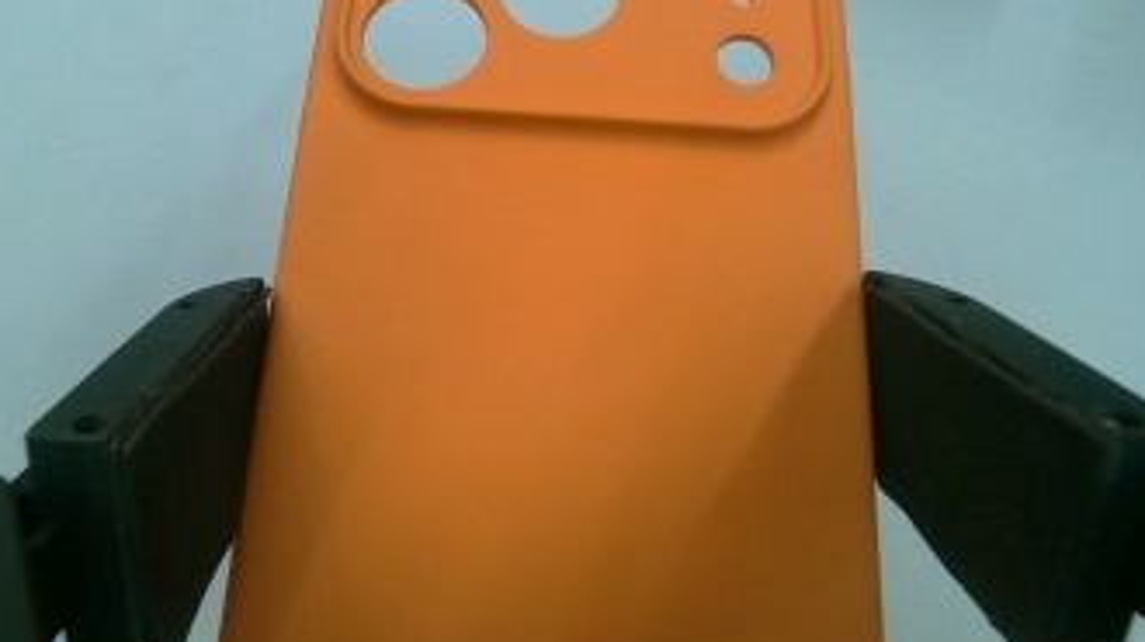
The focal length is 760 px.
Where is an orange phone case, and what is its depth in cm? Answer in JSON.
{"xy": [560, 508], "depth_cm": 7.9}
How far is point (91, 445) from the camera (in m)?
0.06
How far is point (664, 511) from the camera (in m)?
0.08
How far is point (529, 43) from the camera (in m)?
0.09
